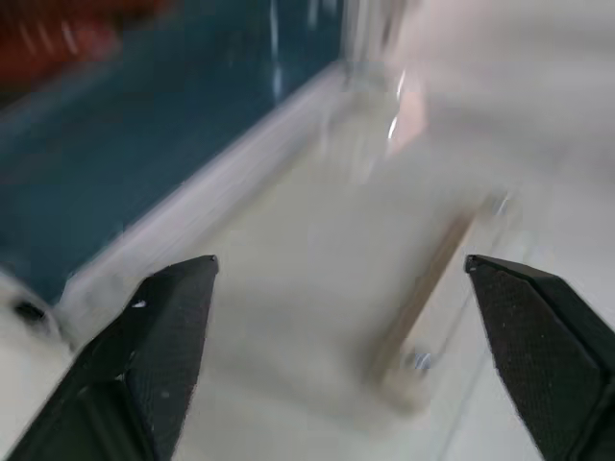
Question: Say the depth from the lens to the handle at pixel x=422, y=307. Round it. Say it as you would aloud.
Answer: seven inches

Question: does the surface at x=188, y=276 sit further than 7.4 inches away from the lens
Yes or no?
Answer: no

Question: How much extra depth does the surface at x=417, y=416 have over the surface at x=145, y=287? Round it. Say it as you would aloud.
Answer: three inches

